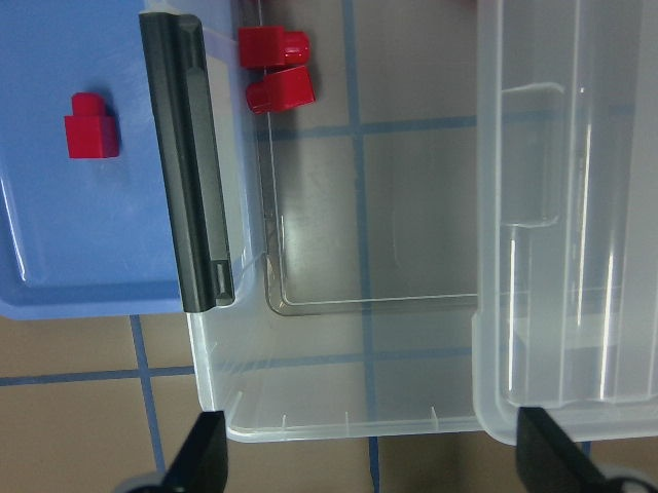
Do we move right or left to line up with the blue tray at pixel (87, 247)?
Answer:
Pretty sure it's left.
